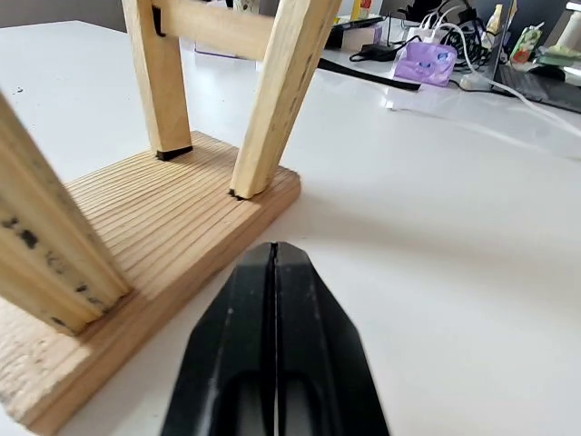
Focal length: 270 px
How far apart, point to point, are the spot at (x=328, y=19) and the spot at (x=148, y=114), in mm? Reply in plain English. Looks like 156 millimeters.
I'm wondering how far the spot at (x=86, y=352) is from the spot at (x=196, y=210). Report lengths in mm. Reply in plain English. They're about 105 millimeters apart.
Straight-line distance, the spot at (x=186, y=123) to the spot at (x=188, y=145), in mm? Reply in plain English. About 20 millimeters apart.
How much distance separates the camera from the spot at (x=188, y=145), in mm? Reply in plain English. It's roughly 256 millimeters from the lens.
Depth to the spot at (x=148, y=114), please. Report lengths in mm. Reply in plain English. Approximately 226 millimeters.
